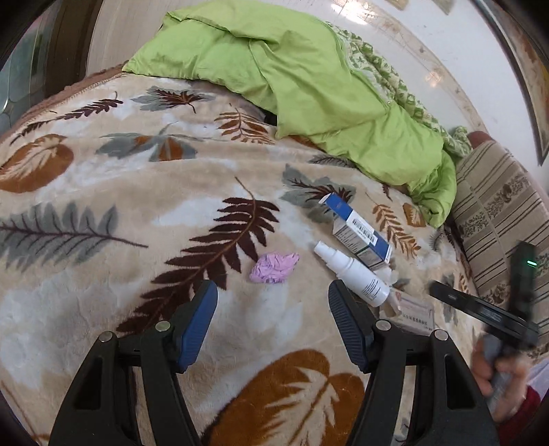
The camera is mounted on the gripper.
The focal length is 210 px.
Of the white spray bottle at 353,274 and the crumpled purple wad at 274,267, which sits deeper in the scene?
the white spray bottle
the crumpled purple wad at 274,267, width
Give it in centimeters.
3.7 centimeters
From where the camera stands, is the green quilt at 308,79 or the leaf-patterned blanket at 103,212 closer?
the leaf-patterned blanket
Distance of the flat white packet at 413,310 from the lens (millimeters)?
218 millimeters
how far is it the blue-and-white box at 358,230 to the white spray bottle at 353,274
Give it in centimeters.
5.9 centimeters
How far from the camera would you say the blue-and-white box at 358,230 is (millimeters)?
239 millimeters
